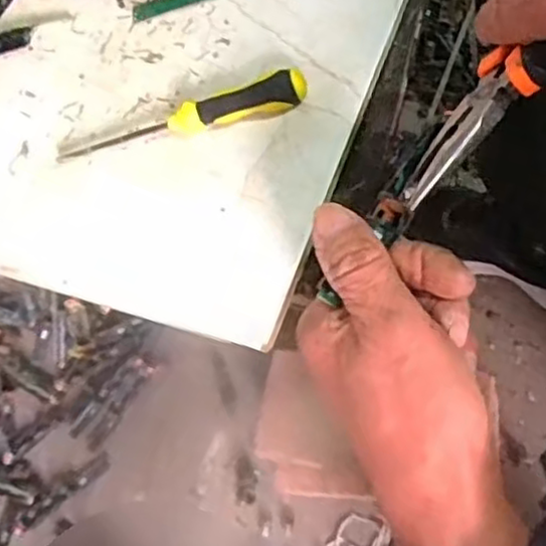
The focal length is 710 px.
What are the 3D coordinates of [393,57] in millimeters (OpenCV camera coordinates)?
(76, -138, 433)

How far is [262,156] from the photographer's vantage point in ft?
1.381

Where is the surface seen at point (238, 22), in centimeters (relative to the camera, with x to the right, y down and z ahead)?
(-2.4, -16.8, 46.5)

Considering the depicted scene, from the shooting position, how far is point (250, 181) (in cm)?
41.8

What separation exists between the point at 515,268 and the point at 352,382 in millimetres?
518

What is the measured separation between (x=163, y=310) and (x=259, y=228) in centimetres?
6.5

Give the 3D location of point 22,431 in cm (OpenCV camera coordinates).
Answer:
(-26.3, 16.0, 89.2)

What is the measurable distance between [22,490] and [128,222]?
0.530 meters

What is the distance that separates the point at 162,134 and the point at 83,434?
51.6cm

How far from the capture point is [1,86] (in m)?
0.500

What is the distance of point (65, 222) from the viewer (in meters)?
0.442

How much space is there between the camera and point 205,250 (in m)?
0.414

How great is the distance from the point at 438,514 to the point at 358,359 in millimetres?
54

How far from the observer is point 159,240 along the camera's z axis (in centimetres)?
42.4

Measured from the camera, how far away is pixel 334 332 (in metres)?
0.266

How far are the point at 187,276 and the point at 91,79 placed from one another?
0.541 ft

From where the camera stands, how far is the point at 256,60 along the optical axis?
45.0 cm

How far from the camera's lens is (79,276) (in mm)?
427
